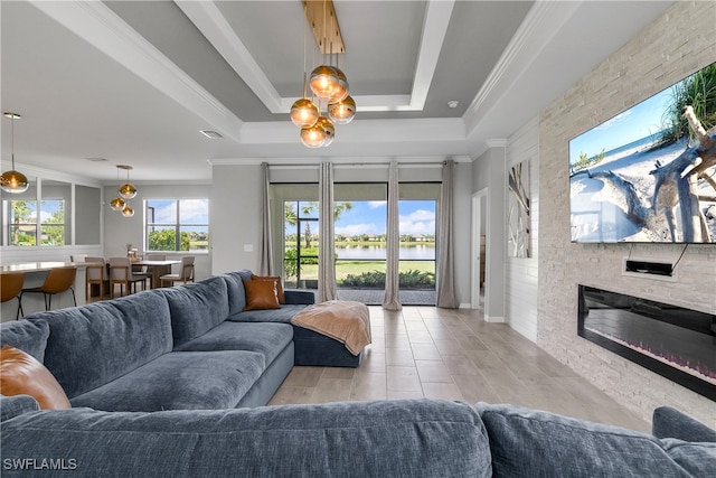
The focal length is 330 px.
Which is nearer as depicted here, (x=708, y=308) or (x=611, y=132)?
(x=708, y=308)

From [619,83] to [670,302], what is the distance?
5.65 ft

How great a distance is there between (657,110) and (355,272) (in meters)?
6.16

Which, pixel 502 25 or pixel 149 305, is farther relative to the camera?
pixel 502 25

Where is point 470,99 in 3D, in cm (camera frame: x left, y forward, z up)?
(-152, 449, 189)

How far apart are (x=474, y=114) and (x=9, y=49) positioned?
4.89 m

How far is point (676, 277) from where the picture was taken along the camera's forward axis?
6.92 ft

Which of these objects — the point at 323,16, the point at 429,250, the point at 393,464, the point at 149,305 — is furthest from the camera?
the point at 429,250

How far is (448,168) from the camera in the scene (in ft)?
20.1

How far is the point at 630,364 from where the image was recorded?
8.29ft

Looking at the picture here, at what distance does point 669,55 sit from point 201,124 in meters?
4.86

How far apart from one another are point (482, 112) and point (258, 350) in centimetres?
389

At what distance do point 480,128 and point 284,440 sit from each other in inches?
189

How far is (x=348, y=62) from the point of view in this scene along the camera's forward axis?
3680 mm

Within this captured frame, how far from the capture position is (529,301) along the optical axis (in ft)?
14.1

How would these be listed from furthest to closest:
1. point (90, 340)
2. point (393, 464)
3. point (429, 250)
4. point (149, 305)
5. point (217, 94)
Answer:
point (429, 250)
point (217, 94)
point (149, 305)
point (90, 340)
point (393, 464)

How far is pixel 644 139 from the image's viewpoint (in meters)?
2.25

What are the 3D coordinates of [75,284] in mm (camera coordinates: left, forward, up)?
(4249, 5000, -690)

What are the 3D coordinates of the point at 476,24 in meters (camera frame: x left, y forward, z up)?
(-1.05, 2.96, 1.91)

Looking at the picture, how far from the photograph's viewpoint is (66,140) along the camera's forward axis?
536cm

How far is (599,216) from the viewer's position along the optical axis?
2.73 m

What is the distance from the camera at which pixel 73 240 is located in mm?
8398

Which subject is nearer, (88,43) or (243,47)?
(88,43)
